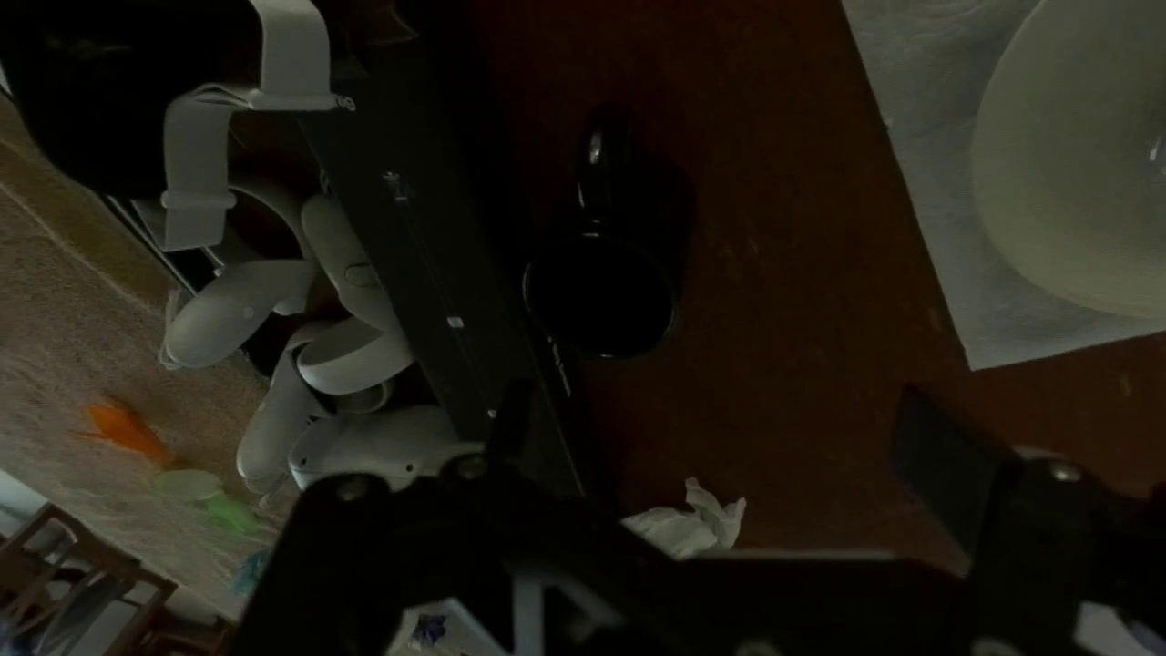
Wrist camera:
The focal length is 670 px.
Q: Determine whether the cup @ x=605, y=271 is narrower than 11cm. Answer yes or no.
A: yes
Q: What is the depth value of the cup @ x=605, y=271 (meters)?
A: approx. 0.366m
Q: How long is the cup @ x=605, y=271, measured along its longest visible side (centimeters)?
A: approx. 12.0cm
